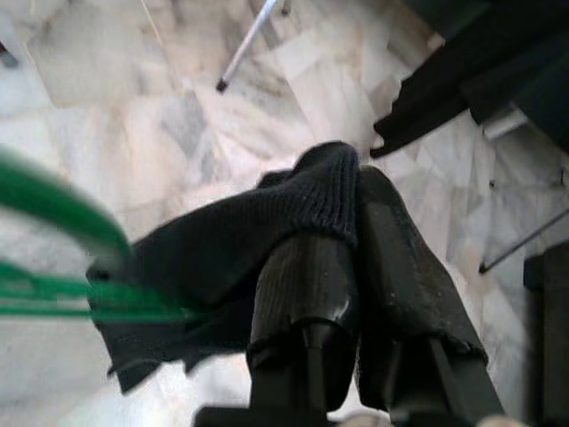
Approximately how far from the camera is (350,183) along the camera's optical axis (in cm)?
7.4

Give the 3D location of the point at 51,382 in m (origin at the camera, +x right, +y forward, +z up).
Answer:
(-0.437, 0.673, -0.320)

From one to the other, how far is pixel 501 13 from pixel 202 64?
0.771 metres

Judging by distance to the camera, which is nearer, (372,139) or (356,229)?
(356,229)

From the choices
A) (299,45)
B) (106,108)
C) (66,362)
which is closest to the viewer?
(66,362)

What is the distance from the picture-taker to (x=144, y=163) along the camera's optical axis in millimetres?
861

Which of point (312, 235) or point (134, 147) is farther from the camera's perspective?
point (134, 147)

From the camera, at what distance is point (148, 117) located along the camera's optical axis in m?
0.898

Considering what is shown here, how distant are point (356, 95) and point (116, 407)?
1.134 meters

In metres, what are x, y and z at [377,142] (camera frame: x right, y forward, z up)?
(0.319, 1.243, 0.234)

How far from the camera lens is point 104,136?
2.753ft

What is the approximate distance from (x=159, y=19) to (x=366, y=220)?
3.709 feet

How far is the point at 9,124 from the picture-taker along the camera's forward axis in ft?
2.503

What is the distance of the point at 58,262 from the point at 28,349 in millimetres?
164

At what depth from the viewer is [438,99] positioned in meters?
0.932

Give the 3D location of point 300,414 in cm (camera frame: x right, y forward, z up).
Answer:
(0.3, 6.3, -3.6)

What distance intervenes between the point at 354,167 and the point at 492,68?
0.937 metres

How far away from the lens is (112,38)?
0.916 metres

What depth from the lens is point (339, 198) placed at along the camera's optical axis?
0.068 meters

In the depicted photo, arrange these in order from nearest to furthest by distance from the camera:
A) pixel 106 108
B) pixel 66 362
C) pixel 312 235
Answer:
pixel 312 235
pixel 66 362
pixel 106 108

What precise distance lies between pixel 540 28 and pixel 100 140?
1024 mm

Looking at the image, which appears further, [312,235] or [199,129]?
[199,129]

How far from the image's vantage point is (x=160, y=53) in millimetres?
964
